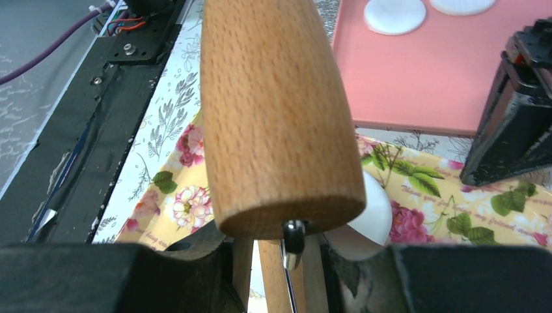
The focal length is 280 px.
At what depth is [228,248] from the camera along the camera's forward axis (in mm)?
76

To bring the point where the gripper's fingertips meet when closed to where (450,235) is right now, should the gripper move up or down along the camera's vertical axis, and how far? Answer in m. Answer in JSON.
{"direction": "down", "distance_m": 0.034}

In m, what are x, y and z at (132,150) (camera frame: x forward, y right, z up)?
(0.287, -0.150, 0.009)

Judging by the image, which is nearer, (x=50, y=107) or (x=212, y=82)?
(x=212, y=82)

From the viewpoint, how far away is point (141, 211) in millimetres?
239

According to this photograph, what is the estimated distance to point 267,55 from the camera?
7.0 centimetres

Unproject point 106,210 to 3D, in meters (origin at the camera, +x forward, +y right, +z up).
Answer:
(0.261, -0.161, -0.047)

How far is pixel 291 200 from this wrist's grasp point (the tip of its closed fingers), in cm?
9.0

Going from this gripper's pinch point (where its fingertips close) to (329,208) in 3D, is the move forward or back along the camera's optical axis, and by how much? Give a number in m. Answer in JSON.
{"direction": "back", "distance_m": 0.083}

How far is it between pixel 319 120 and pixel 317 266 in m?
0.041

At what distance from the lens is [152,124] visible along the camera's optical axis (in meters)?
0.298

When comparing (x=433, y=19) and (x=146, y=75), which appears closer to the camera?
(x=433, y=19)

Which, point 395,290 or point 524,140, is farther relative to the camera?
point 524,140

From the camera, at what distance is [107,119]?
1.027 ft

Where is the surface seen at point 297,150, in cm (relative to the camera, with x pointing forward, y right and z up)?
(6.3, 0.4, 0.2)

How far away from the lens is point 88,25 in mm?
403

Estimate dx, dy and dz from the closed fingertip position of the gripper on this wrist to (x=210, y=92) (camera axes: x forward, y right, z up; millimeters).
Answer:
(-77, -17, 35)

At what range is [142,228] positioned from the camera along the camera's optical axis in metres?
0.240

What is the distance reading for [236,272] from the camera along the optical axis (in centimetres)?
8.6

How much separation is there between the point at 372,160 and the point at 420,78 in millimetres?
98

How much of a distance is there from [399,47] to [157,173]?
0.261m

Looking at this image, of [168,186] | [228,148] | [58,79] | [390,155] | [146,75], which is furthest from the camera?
[58,79]

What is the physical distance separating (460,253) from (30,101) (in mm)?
465

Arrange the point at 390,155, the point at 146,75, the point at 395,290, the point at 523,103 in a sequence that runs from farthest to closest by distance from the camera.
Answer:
the point at 146,75 > the point at 390,155 > the point at 523,103 > the point at 395,290

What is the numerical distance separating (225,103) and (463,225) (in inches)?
7.94

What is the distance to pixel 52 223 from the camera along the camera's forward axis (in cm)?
26.3

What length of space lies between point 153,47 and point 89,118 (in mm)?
112
